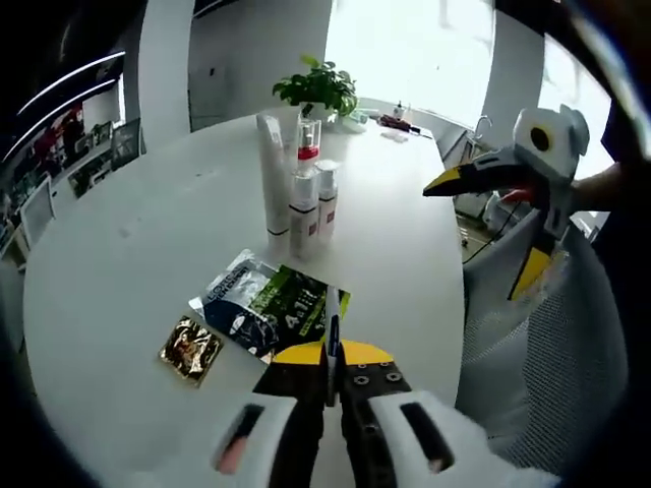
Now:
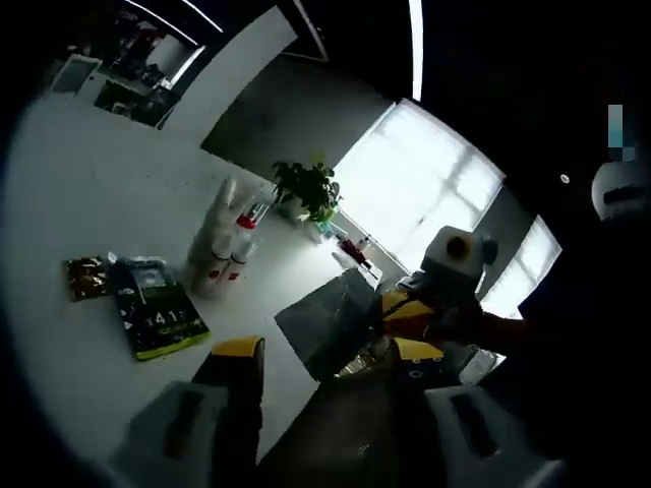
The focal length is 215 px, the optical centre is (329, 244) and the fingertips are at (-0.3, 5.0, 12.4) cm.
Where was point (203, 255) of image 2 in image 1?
[289, 218]
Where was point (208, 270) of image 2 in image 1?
[304, 230]
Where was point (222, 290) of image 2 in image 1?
[325, 237]
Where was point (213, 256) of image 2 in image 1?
[299, 213]
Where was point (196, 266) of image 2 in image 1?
[290, 235]
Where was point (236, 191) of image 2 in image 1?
[280, 127]
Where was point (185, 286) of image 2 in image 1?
[287, 262]
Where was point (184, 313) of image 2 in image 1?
[309, 292]
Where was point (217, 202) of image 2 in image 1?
[267, 153]
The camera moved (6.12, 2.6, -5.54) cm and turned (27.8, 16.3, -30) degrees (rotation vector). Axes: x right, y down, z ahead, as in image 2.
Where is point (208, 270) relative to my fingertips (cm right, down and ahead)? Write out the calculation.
Same point in image 1: (304, 230)
Lens distortion: too large to triangulate
Depth: about 27.1 cm
Right of the camera: about -17.4 cm
Down from the camera: about 3.8 cm
From the fingertips = (right, down, depth) - fingertips = (-17.4, 3.8, 27.1) - (-0.3, 5.0, 12.4) = (-17.1, -1.2, 14.7) cm
Between the fingers? no
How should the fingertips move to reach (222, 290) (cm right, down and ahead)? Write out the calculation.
Same point in image 1: (325, 237)
Lens distortion: too large to triangulate
Depth: about 31.2 cm
Right of the camera: about -17.4 cm
Down from the camera: about 7.4 cm
From the fingertips = (right, down, depth) - fingertips = (-17.4, 7.4, 31.2) - (-0.3, 5.0, 12.4) = (-17.1, 2.4, 18.8) cm
Between the fingers? no
